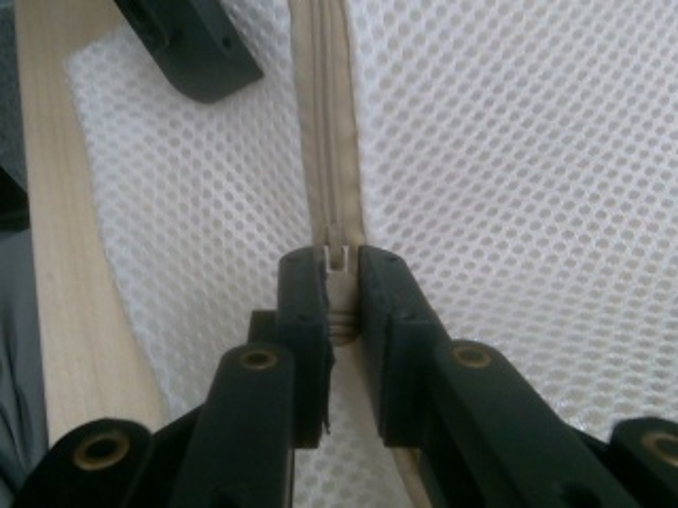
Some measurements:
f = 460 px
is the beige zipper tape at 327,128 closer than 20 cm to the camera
Yes
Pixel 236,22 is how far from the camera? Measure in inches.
About 4.6 in.
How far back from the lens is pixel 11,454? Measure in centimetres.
That's 17.3 cm.
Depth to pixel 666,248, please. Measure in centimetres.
It's about 13.7 cm away.
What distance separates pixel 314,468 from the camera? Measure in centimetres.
9.6 cm or so.
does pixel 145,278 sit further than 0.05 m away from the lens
Yes
